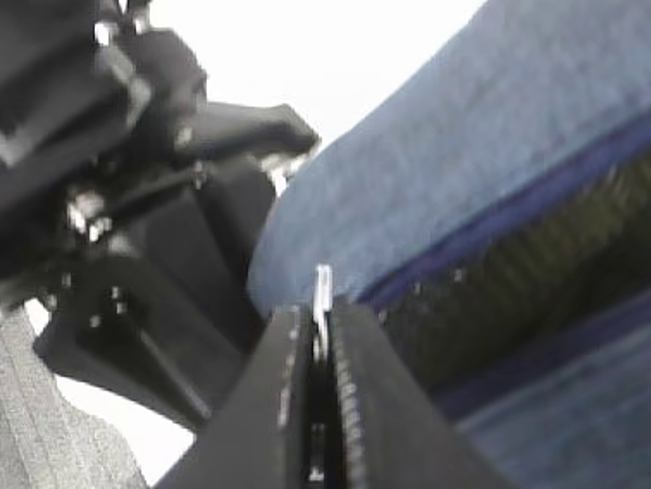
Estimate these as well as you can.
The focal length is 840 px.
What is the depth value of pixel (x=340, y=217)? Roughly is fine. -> 17 centimetres
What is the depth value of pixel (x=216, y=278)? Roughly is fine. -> 20 centimetres
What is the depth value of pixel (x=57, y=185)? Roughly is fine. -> 19 centimetres
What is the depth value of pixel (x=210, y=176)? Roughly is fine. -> 21 centimetres
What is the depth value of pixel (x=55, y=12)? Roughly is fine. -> 20 centimetres
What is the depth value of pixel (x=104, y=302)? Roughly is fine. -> 21 centimetres
